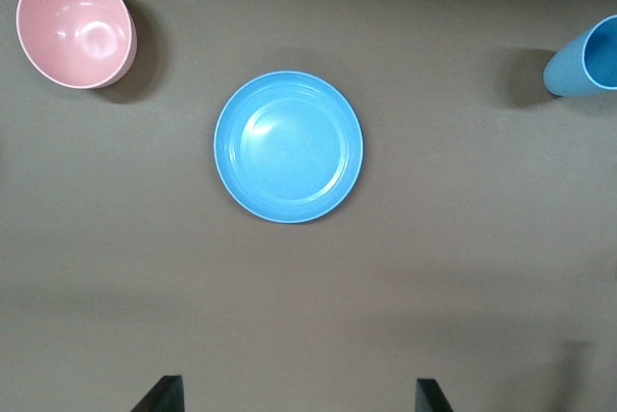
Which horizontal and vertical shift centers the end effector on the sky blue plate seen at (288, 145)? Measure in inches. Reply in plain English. 1.6 inches to the left and 5.9 inches up to line up with the sky blue plate seen at (288, 145).
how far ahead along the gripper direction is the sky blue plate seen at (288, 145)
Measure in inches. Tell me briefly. Around 15.7 inches forward.
